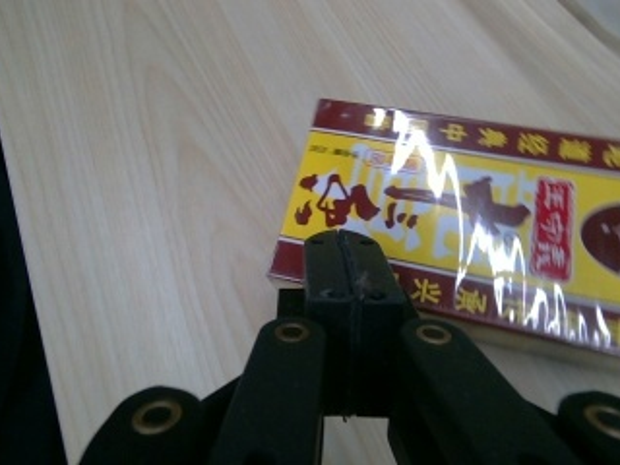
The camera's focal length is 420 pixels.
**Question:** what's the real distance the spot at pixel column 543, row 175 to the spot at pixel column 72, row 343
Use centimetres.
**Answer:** Roughly 16.1 centimeters.

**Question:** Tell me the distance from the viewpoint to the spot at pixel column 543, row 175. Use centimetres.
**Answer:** Roughly 13.3 centimeters.

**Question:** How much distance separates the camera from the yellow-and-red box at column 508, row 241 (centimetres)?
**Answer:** Roughly 12.7 centimeters.

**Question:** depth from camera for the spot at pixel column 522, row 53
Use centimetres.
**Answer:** Roughly 15.7 centimeters.

